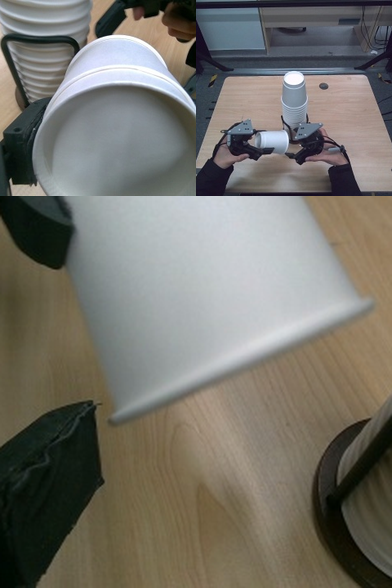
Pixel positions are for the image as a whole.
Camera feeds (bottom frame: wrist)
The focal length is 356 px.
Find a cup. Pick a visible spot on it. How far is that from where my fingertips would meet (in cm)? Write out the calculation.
Where the fingertips would meet: pixel (258, 412), depth ~ 11.2 cm
Cup: pixel (211, 294), depth ~ 7.6 cm
Ahead = object depth - fingertip depth = 7.6 - 11.2 = -3.6 cm
Right of the fingertips ~ -1.3 cm
Down from the fingertips ~ -2.7 cm
Straight-line distance = sqrt(ahead**2 + right**2 + down**2) = sqrt((-3.6)**2 + (-1.3)**2 + (-2.7)**2) = 4.7 cm
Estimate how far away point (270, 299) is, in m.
0.08
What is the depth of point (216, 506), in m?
0.20
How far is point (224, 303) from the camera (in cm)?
7.6
